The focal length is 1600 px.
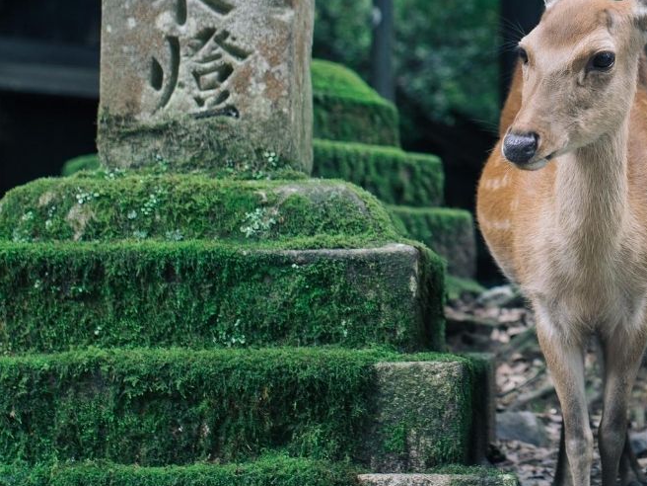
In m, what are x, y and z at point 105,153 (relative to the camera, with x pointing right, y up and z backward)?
(-0.69, 0.29, -5.31)

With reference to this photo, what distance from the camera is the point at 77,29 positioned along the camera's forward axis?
16064 millimetres

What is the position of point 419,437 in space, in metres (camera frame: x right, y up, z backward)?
(0.26, -0.53, -4.38)

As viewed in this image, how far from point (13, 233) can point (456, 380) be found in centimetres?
149

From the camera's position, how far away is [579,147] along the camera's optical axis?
14.3 ft

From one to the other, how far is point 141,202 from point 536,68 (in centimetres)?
131

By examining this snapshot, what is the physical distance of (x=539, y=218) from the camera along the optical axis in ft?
15.6

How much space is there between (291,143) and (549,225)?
3.19 ft

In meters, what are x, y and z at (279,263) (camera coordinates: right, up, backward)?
(-0.12, -0.06, -4.68)

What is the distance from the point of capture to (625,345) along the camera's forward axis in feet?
15.4

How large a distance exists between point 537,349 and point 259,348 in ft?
12.1

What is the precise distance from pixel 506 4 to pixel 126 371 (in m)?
10.6

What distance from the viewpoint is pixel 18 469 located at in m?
4.44

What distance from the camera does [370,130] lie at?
8.65m

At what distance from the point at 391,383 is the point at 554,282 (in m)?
0.58

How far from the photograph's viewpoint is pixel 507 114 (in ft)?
18.6

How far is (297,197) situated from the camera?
490 centimetres

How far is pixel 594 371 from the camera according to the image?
7695 mm
